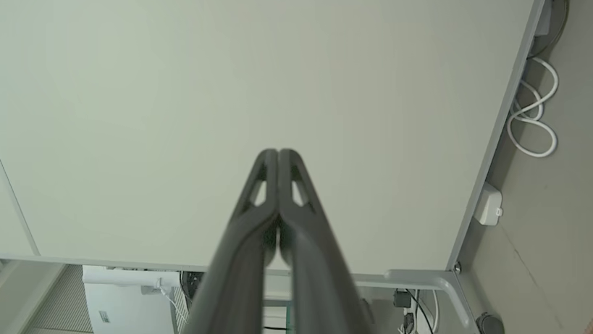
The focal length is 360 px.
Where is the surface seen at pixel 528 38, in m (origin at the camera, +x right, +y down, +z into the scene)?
(0.441, -0.243, 0.661)

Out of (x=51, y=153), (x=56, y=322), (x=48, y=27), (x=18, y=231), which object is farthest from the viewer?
(x=56, y=322)

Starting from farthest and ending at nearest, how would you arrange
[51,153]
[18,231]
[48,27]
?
1. [18,231]
2. [51,153]
3. [48,27]

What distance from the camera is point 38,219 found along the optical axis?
2.976 ft

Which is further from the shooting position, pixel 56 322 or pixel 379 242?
pixel 56 322

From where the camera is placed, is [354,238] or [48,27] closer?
[48,27]

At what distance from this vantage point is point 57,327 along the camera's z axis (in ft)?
8.362

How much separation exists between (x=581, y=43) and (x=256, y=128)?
629mm

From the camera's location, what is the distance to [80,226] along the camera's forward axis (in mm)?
921

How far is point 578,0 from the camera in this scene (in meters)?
0.620

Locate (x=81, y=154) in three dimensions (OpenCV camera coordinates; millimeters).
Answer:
(-501, -28, 797)

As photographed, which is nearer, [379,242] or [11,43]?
[11,43]

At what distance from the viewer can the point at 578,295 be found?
0.637m

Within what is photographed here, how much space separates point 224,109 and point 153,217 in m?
0.371

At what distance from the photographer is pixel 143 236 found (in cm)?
94.0

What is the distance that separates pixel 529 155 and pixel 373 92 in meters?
0.371

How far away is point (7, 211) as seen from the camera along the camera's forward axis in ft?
2.908

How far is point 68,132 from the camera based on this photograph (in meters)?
0.763

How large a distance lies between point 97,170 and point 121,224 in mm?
170

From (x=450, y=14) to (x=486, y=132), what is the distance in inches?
10.93

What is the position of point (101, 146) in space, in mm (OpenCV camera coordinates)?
(-445, -46, 784)

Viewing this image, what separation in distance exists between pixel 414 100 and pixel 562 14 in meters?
0.312

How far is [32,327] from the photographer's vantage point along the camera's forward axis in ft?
8.560
